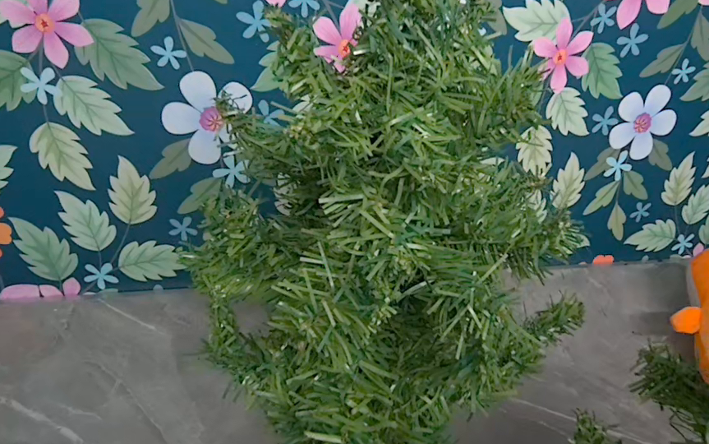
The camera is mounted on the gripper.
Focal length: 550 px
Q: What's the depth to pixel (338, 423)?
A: The depth is 26.7 cm.
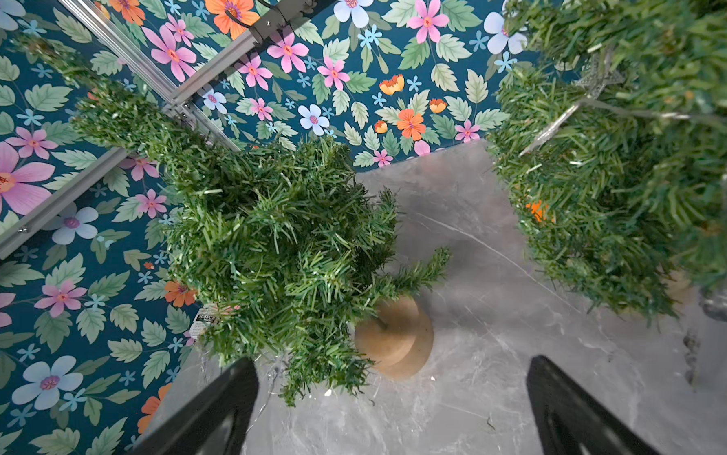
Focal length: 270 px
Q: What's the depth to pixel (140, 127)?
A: The depth is 20.8 cm.
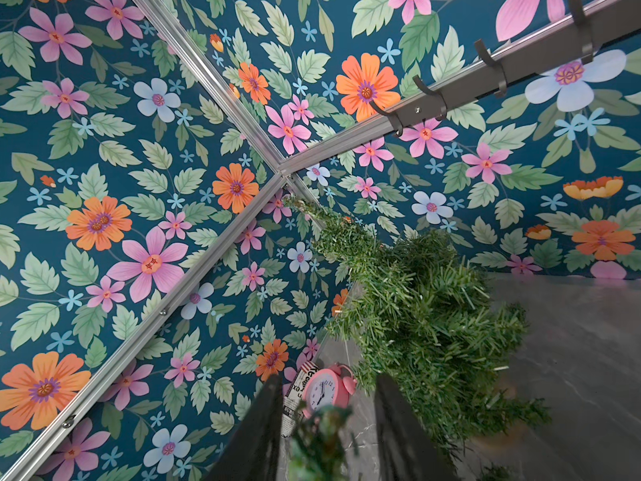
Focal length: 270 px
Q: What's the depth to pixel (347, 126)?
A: The depth is 54.0 cm.
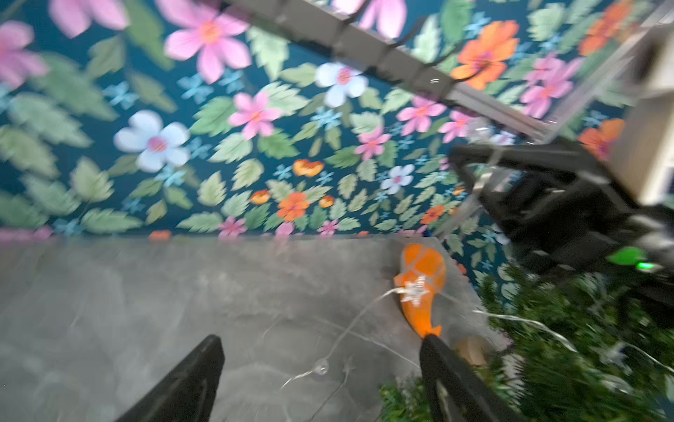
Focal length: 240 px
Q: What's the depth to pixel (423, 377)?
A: The depth is 9.5 cm.
